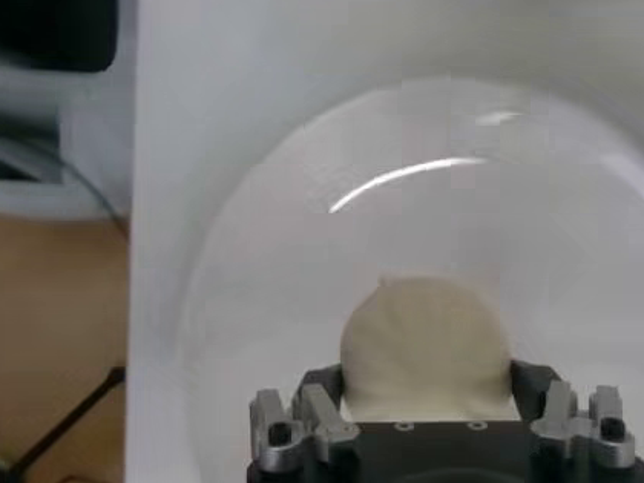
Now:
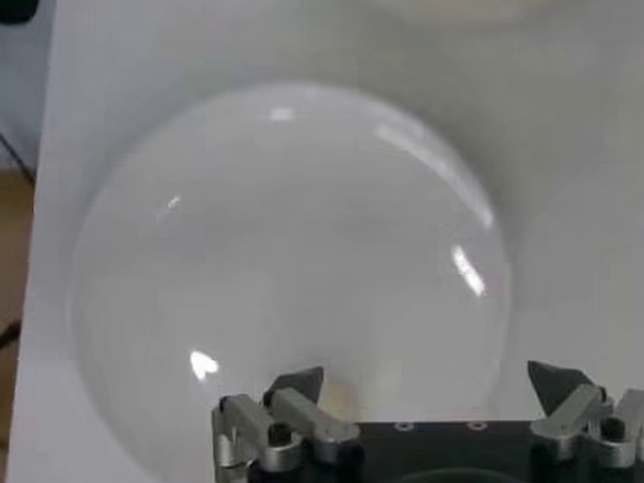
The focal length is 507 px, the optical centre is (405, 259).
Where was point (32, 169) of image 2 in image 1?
[125, 214]
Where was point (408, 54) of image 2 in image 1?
[554, 24]
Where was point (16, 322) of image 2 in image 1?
[120, 365]
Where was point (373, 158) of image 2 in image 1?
[526, 157]
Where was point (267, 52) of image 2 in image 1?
[384, 43]
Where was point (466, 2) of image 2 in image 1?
out of view
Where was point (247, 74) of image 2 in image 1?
[363, 72]
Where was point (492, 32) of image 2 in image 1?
out of view
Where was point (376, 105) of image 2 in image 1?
[528, 89]
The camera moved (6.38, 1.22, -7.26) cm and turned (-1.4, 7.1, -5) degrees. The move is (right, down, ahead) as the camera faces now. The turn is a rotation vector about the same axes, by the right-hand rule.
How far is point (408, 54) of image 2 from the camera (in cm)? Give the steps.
Match in image 1: (554, 24)
Lens distortion: small
Without the rotation = (554, 24) rotated by (1.4, -7.1, 5) degrees = (509, 27)
Disparity in x = 509 − 408 = 101 px
Pixels from centre = 509 − 405 = 104 px
Depth = (focal length × move right − pixels from centre × move ahead) ÷ disparity = (507 × 6.38 − 104 × (-7.26)) ÷ 101 = (3234.66 − (-755.04)) ÷ 101 = 3989.7 ÷ 101 = 39.5 cm
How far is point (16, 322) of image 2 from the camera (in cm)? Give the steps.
Match in image 1: (120, 365)
Lens distortion: too large to triangulate
Depth by eye ≈ 100.4 cm
